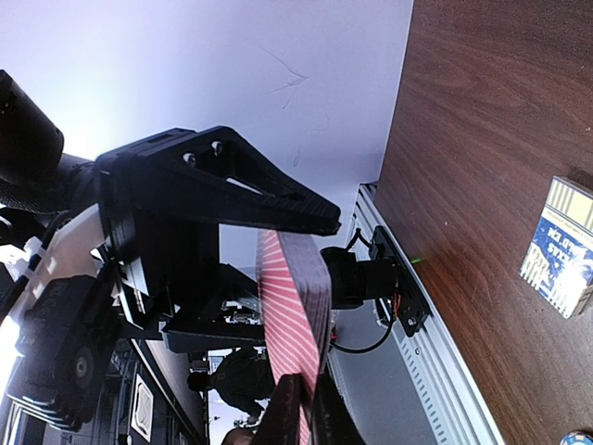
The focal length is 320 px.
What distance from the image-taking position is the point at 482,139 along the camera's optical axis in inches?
11.41

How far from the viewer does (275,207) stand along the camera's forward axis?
0.375 ft

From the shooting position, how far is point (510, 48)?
226 millimetres

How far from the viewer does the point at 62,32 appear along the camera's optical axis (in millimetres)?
353

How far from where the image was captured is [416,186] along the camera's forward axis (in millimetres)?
432

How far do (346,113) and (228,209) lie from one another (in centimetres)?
47.6

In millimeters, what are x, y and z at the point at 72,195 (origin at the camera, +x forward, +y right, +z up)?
(144, -127, 14)

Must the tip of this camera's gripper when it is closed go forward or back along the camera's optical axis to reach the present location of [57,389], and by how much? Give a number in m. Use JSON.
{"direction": "back", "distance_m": 0.028}

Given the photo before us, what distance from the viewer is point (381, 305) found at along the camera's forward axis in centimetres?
54.8

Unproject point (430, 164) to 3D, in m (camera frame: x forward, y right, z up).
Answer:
(0.393, 0.173, 0.075)

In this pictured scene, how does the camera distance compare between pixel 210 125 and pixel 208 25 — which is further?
pixel 210 125

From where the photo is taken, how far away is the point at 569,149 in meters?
0.183

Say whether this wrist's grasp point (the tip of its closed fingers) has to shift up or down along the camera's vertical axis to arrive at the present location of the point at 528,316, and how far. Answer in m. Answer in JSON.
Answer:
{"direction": "down", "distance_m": 0.034}

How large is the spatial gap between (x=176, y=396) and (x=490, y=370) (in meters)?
5.420

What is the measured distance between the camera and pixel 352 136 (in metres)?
0.569

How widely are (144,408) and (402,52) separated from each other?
514.5cm

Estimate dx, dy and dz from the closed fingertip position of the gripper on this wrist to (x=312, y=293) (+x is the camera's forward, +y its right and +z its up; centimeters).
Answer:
(0.0, 0.2, 3.3)

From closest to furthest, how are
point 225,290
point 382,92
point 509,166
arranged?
point 225,290 → point 509,166 → point 382,92

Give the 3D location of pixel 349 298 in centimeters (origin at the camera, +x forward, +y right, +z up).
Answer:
(43.3, 6.9, -11.1)

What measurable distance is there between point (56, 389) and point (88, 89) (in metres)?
0.546

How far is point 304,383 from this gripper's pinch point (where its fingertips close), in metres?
0.004

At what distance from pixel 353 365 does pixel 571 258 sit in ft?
1.981

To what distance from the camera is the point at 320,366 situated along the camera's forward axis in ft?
0.269

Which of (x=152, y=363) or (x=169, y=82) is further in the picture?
(x=152, y=363)

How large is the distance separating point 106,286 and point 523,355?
0.328 metres

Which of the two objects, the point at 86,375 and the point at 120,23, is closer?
the point at 86,375

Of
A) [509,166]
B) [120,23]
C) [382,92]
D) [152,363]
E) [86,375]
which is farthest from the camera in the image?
[152,363]
